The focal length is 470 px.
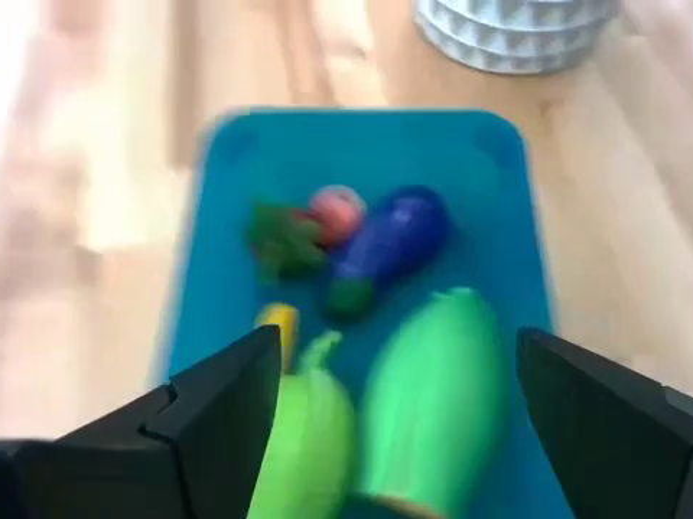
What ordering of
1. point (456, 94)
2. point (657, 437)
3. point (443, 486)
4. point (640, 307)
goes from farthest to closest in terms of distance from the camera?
point (456, 94) > point (640, 307) > point (443, 486) > point (657, 437)

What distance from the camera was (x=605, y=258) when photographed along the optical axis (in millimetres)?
233

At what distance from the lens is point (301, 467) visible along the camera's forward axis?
5.80 inches

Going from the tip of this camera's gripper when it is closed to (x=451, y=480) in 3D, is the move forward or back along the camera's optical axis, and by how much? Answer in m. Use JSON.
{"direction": "forward", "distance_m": 0.044}

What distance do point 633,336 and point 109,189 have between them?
28.0cm

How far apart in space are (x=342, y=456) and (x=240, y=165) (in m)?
0.125

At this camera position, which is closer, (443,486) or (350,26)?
(443,486)

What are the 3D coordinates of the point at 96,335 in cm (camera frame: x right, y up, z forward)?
(-11.9, -3.6, 22.3)

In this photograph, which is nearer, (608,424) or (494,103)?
(608,424)

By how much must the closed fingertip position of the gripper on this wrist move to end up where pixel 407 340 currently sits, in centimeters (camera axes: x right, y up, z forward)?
(1.1, -1.1, 7.0)

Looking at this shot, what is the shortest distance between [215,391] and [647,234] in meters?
0.246

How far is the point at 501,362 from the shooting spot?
0.600 ft

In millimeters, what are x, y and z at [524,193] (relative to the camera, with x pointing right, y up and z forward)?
(68, 25, 178)

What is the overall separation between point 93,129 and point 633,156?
315 mm

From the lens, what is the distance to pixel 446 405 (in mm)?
159

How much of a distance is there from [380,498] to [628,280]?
0.164m

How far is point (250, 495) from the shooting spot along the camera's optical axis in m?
0.087

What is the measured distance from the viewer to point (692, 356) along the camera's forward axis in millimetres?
210

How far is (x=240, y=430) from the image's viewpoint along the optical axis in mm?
79

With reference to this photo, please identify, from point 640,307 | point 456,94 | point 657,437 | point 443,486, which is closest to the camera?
point 657,437

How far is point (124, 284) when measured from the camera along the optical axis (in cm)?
23.4

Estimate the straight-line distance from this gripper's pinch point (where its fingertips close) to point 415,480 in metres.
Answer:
0.067

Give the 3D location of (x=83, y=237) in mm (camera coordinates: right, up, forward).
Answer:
(-138, 12, 247)

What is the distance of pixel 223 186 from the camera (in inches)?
7.72

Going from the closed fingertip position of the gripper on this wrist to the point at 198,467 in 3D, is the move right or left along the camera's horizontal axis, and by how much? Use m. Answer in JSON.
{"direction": "left", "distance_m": 0.033}

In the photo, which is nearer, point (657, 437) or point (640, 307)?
point (657, 437)

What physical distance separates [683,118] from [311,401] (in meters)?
0.275
